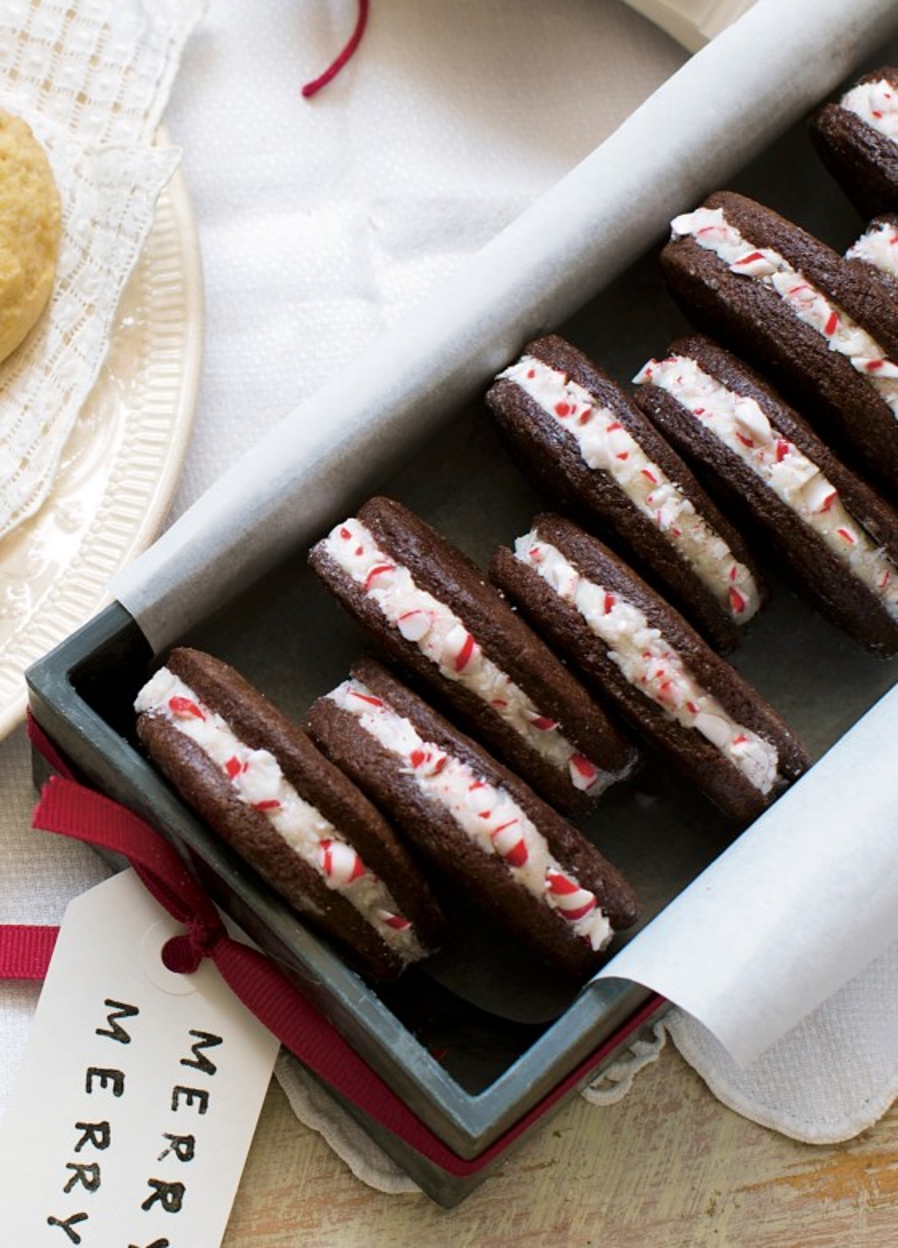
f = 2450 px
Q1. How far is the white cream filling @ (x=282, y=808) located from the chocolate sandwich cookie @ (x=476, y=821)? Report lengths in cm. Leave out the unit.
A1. 3.1

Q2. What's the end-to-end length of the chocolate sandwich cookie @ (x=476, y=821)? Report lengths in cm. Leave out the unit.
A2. 6.0

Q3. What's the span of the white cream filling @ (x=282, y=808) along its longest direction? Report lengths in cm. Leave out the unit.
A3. 6.1

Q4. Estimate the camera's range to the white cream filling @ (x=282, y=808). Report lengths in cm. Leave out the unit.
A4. 38.6

